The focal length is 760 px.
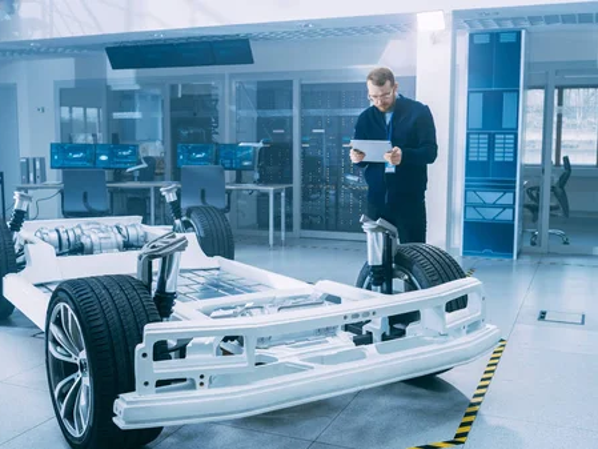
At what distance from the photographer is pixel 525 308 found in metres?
5.89

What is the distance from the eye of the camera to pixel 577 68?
853 cm

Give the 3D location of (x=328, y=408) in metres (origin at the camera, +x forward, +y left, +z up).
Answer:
(3.62, -0.14, -0.88)

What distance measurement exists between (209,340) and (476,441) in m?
1.25

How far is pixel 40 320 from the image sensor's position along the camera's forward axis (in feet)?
12.9

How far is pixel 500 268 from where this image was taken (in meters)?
7.78

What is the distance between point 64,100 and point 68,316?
29.6ft

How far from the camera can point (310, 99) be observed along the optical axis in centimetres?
1010

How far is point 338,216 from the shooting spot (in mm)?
10228

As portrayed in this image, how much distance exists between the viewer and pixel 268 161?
1034cm

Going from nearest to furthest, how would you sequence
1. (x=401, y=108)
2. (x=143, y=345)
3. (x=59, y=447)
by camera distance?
(x=143, y=345), (x=59, y=447), (x=401, y=108)

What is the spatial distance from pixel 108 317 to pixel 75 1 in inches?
275

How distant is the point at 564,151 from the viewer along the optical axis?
37.6 feet

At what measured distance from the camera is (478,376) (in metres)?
4.14

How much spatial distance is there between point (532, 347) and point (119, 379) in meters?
2.91

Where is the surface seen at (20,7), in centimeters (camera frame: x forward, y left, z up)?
(917, 342, 267)

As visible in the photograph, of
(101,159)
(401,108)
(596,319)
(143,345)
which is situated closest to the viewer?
(143,345)

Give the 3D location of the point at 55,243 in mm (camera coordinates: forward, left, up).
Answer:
(5376, 1751, -134)

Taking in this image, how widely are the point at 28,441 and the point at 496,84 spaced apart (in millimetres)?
6454

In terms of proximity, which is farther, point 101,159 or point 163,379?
point 101,159

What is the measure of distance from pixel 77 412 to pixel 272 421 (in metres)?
0.89

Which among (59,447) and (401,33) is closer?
(59,447)
